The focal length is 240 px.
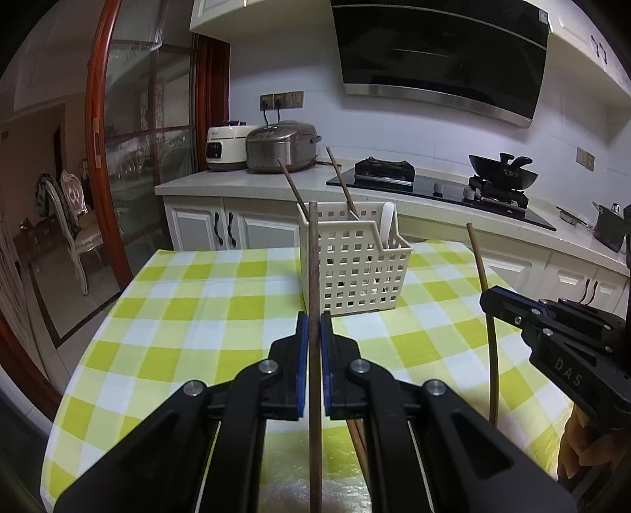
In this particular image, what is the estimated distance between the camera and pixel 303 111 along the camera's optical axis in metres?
1.107

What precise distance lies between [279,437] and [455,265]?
0.490 meters

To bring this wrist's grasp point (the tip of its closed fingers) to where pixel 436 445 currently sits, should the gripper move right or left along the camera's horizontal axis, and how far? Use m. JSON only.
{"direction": "right", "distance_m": 0.035}

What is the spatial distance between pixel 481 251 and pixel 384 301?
0.455 metres

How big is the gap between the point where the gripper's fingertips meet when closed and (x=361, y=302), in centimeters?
23.0

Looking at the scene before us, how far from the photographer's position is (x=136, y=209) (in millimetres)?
955

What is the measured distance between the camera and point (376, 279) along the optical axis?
332 millimetres

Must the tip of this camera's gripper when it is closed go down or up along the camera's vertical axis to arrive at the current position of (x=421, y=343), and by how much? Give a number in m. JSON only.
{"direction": "down", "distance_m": 0.081}

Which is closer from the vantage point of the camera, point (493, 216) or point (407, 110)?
point (493, 216)

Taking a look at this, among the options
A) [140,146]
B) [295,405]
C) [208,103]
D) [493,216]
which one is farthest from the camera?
[208,103]

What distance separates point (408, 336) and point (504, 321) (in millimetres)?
194

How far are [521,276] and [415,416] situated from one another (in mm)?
786

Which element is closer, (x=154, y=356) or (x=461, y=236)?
(x=154, y=356)

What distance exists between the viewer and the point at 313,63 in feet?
3.140

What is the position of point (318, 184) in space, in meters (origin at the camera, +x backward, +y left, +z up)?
(-0.737, -0.010, 0.237)

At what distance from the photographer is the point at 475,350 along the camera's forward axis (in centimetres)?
27.8

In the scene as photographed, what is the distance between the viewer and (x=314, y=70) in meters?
0.976

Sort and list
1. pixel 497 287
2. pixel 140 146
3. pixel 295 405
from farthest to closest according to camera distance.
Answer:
pixel 140 146 → pixel 497 287 → pixel 295 405

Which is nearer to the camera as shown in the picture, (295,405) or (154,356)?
(295,405)

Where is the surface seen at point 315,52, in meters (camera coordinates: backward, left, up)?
(-0.920, -0.003, 1.073)

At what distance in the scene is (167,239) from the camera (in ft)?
4.016

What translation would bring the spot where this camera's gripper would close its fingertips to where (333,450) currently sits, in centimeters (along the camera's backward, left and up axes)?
(-4.9, -1.8, -14.6)

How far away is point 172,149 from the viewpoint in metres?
1.093

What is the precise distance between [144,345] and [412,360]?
14.58 inches

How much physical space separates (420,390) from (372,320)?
0.285 metres

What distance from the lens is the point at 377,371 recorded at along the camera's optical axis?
7.6 cm

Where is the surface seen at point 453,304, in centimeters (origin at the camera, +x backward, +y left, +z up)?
(-37.1, -24.2, -7.8)
